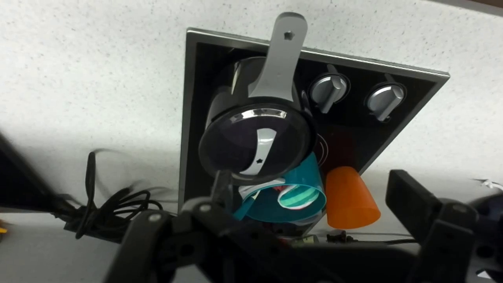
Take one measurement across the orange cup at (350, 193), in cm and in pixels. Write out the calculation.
Real span ≈ 9.8 cm
Edge pixels: (347, 166), (355, 228)
Span in the image = sqrt((355 - 347)^2 + (228 - 166)^2) = 63 px
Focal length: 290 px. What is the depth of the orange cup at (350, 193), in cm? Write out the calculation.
Distance from the camera = focal length * real span / span in the image = 290 * 9.8 / 63 = 45.1 cm
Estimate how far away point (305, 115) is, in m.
0.260
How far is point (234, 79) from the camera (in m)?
0.276
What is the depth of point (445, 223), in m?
0.098
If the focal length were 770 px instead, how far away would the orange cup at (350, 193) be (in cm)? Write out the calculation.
Distance from the camera = focal length * real span / span in the image = 770 * 9.8 / 63 = 119.8 cm
